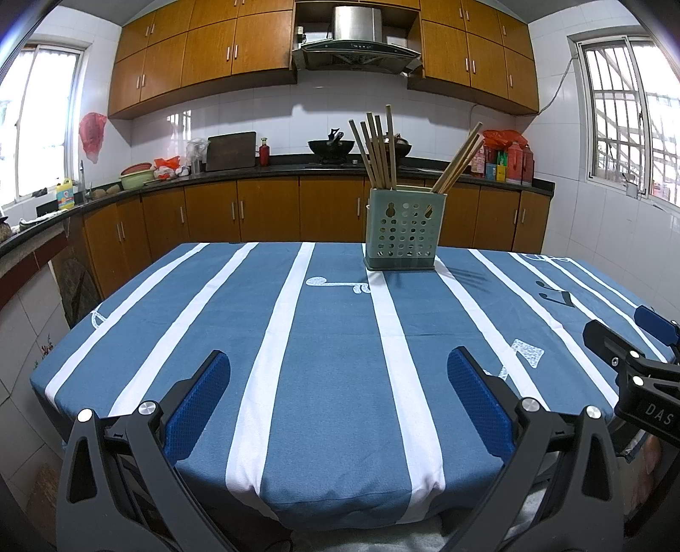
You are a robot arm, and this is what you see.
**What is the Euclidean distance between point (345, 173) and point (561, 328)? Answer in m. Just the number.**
1.39

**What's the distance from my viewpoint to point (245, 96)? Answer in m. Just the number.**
1.66

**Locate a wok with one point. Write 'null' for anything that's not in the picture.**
(332, 150)

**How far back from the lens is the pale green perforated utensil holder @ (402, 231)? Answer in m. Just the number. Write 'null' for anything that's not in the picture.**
0.44

